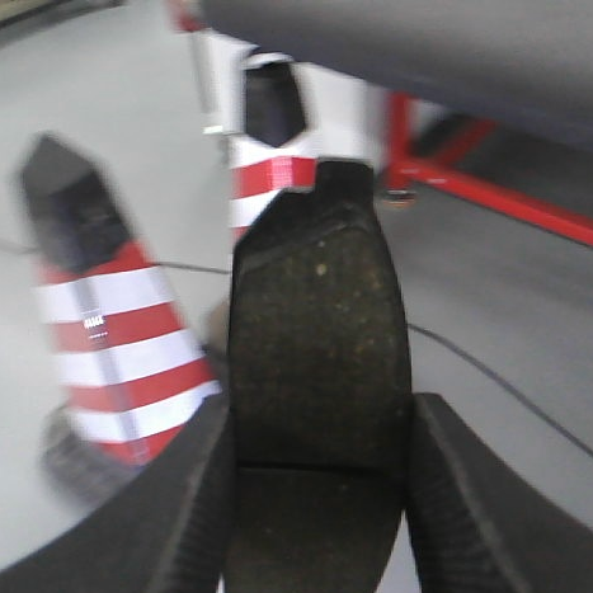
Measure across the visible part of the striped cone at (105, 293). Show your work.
Actual span ≈ 18.0 cm
Endpoints: (49, 323), (157, 267)
Span in pixels = √((157 − 49)² + (323 − 267)²) = 122 px
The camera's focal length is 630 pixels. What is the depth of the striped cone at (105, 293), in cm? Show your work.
Depth = focal length × actual span / span in pixels = 630 × 18.0 / 122 = 93.0 cm
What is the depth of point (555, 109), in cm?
71.1
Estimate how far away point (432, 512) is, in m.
0.105
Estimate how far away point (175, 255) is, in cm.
164.6
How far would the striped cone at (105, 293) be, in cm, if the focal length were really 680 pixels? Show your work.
Depth = focal length × actual span / span in pixels = 680 × 18.0 / 122 = 100.3 cm
